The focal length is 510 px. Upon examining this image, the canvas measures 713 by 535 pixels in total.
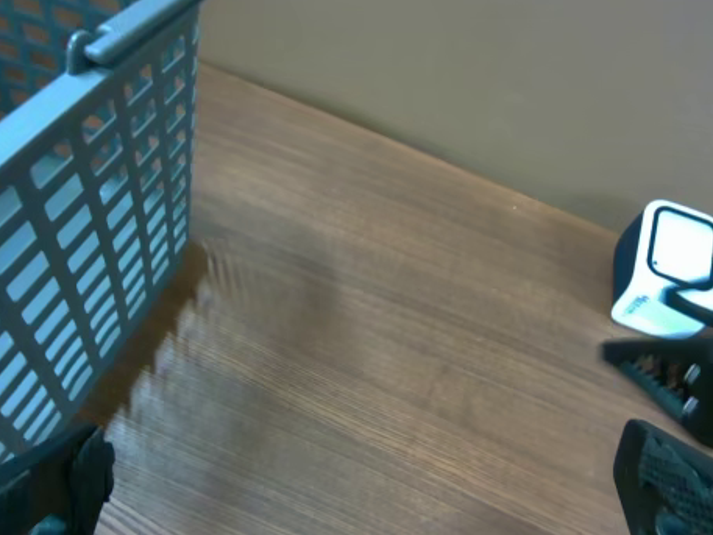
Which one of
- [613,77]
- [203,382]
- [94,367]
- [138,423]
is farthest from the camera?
[613,77]

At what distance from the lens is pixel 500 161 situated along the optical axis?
2.109 feet

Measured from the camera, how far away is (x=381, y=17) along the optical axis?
22.77 inches

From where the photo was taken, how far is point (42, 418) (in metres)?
0.321

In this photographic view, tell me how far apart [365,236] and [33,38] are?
34.3cm

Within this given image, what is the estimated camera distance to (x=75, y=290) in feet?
0.971

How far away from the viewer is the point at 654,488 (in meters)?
0.081

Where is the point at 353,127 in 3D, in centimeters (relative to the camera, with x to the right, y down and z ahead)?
(-0.4, -18.5, 66.9)

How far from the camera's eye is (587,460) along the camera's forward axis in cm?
43.6

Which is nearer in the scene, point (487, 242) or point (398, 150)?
point (487, 242)

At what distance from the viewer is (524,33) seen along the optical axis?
1.729 ft

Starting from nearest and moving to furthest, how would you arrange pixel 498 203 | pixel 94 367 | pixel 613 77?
1. pixel 94 367
2. pixel 613 77
3. pixel 498 203

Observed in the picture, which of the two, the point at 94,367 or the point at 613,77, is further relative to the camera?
the point at 613,77

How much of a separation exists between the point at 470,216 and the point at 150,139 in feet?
1.279

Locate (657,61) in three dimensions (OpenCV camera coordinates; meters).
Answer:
(0.299, -0.204, 0.494)

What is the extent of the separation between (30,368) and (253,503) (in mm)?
184

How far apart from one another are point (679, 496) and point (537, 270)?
51.4 cm

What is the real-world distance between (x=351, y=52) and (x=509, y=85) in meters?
0.195

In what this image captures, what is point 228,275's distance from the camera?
0.495m

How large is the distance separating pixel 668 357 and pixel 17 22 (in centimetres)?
53.0

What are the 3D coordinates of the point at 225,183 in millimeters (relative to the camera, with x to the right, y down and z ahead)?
(-147, -94, 570)

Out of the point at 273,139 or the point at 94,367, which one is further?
the point at 273,139

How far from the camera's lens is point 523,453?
431 mm
